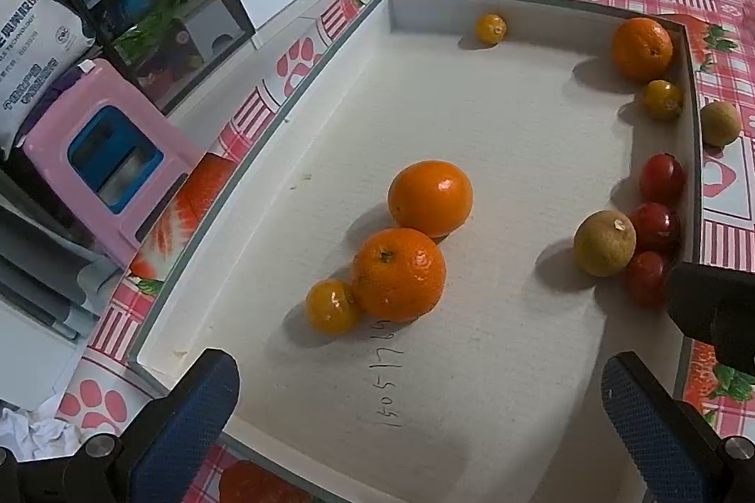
Of the two sideways gaps around the dull brown-green round fruit at (605, 236), is the gap to the left border the larger one? yes
In 'from the camera, the dull brown-green round fruit at (605, 236) is on the ___ of the bright orange mandarin at (399, 266)', which option is correct, right or left? right
